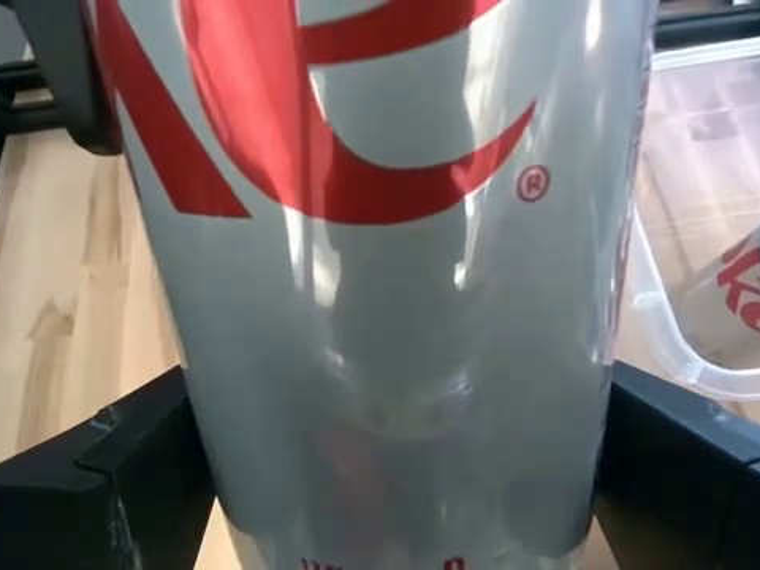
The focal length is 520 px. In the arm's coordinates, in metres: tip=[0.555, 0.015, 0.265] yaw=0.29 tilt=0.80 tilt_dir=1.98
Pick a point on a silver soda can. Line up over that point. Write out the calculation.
Silver soda can: at (374, 238)
Spot straight below the gripper: (403, 372)
Gap right in the picture ≈ -0.001 m
Gap up in the picture ≈ -0.002 m
Picture right, in the arm's axes = (cos(yaw), sin(yaw)) = (cos(0.29), sin(0.29)) = (0.958, 0.286)
Picture up, in the arm's axes = (-sin(yaw), cos(yaw)) = (-0.286, 0.958)
Move = gap right * picture right + gap up * picture up = -0.001 * (0.958, 0.286) + (-0.002) * (-0.286, 0.958) = (0.000, -0.002) m
Goal = tip + move = (0.555, 0.015) + (0.000, -0.002) = (0.555, 0.013) m
Length of the move = sqrt(0.000^2 + (-0.002)^2) = 0.002 m
Lined up to begin with (within 0.02 m)? 0.002 < 0.02, so yes
